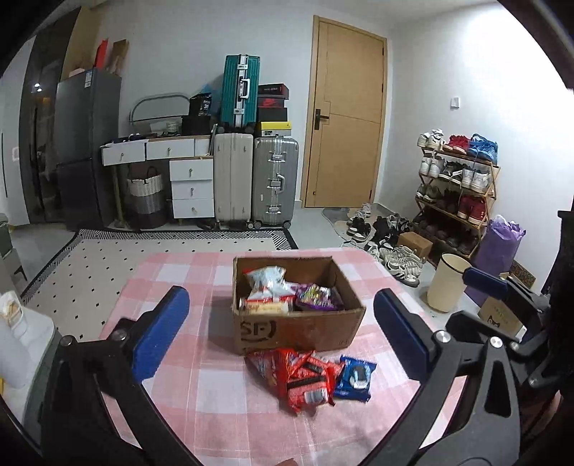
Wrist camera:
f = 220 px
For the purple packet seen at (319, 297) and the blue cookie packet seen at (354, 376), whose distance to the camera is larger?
The purple packet.

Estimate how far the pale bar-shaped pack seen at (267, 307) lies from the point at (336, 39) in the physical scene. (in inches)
103.1 inches.

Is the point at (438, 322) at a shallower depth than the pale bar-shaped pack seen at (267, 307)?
No.

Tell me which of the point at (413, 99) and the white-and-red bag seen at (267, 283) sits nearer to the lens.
The white-and-red bag seen at (267, 283).

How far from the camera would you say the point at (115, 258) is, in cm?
120.6 centimeters.

